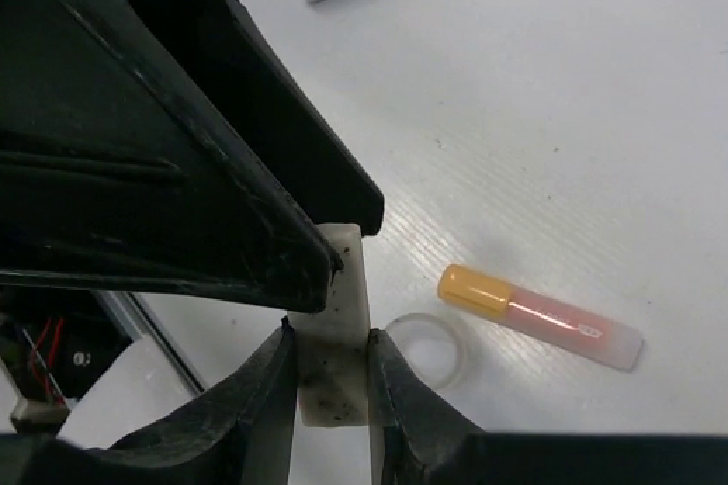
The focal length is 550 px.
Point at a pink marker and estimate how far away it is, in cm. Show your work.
Location: (538, 315)
Edges: (440, 278), (640, 354)
Size in pixels = √((640 − 440)² + (354 − 278)²) = 214 px
True size ≈ 11.8 cm
Distance from the camera = focal length × true size / size in pixels = 550 × 11.8 / 214 = 30.3 cm
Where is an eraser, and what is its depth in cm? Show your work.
Location: (335, 360)
Edges: (293, 325), (368, 325)
Size in pixels = 368 − 293 = 75 px
True size ≈ 1.9 cm
Distance from the camera = focal length × true size / size in pixels = 550 × 1.9 / 75 = 13.9 cm
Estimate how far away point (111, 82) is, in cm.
9.9
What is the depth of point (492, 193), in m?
0.357
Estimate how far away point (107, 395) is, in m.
0.421
